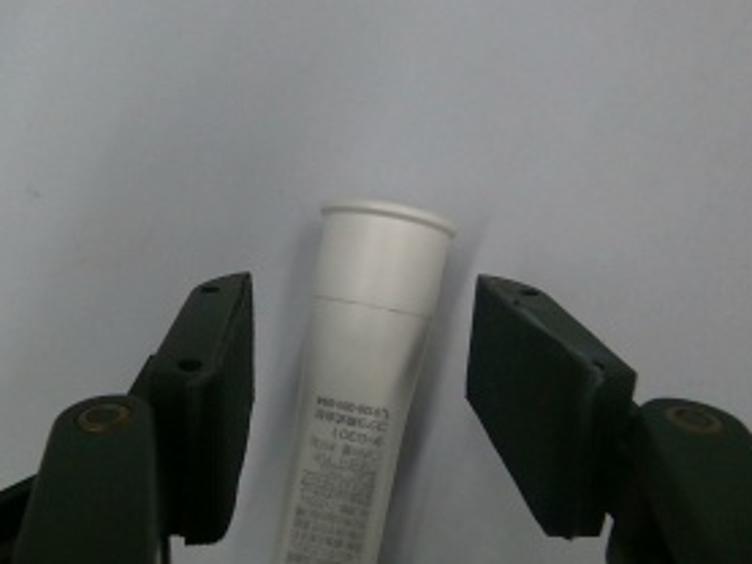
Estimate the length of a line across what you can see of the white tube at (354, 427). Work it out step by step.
Actual size ≈ 2.0 cm
Edge pixels: (299, 418), (403, 435)
Size in pixels = √((403 − 299)² + (435 − 418)²) = 105 px
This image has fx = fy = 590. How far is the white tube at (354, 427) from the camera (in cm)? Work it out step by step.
Distance = focal length × actual size / size in pixels = 590 × 2.0 / 105 = 11.2 cm
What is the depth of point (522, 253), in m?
0.132
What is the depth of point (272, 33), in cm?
13.5
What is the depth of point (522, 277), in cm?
13.2
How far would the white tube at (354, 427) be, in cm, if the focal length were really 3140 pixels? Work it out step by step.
Distance = focal length × actual size / size in pixels = 3140 × 2.0 / 105 = 59.8 cm
